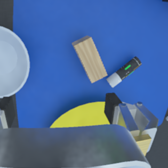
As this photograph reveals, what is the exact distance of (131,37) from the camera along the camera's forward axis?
24.9 centimetres

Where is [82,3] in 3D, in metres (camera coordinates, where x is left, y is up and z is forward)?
(-0.001, 0.121, 0.214)

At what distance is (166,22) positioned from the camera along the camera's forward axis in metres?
0.25

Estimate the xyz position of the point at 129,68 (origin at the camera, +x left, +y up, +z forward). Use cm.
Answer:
(-7.6, 2.5, 25.0)

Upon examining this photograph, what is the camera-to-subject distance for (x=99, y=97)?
0.28 metres

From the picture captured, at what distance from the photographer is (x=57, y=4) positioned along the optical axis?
207 millimetres

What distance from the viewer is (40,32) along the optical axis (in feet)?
0.72

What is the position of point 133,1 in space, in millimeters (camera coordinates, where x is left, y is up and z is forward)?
(-85, 134, 226)

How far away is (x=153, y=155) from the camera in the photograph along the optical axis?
0.39m

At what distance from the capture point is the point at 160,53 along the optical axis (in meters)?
0.27

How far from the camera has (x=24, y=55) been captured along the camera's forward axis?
206mm

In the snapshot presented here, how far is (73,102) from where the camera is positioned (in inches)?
10.79
